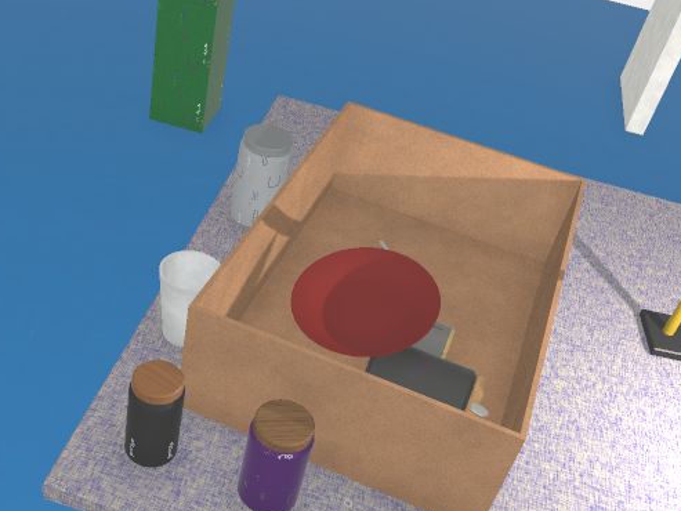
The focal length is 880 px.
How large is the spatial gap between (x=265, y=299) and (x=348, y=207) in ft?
0.993

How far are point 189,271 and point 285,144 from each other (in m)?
0.284

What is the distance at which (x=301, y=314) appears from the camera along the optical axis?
1161 millimetres

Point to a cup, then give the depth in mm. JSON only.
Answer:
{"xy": [177, 300], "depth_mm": 1133}

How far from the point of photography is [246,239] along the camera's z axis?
1132mm

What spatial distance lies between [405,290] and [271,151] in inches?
12.52

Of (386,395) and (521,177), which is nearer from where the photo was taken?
(386,395)

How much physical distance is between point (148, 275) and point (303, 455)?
5.792 ft

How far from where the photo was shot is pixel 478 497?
1024 mm

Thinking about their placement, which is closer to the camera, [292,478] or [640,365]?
[292,478]

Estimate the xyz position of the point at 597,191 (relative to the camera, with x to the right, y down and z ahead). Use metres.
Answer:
(0.492, -0.123, 1.760)

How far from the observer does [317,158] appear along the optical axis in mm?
1373

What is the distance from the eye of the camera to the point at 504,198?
1484 mm

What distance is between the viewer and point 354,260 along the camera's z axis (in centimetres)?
123.3

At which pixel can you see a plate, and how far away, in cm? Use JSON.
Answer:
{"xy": [365, 301], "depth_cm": 119.4}

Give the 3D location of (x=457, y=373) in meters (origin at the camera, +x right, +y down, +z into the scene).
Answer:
(0.148, 0.149, 1.131)

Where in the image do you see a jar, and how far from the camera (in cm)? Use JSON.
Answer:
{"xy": [154, 413], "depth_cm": 96.2}

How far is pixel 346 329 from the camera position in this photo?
1160 millimetres

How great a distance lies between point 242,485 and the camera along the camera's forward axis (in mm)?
1001

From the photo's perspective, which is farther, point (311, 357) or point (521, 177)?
point (521, 177)
